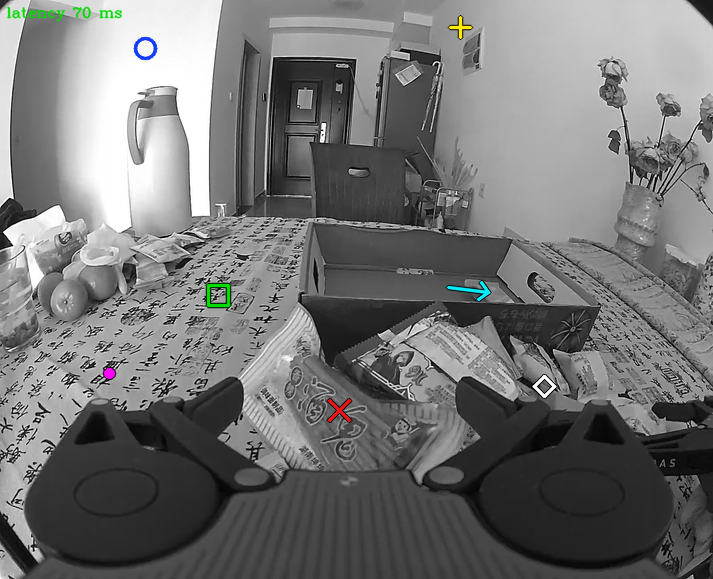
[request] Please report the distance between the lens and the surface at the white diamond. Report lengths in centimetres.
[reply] About 23.7 centimetres.
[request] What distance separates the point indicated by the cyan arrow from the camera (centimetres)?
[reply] About 41.7 centimetres.
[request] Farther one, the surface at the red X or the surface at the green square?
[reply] The surface at the green square.
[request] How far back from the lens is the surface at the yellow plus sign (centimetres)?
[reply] About 196.6 centimetres.
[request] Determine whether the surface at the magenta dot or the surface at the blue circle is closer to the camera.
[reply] The surface at the magenta dot.
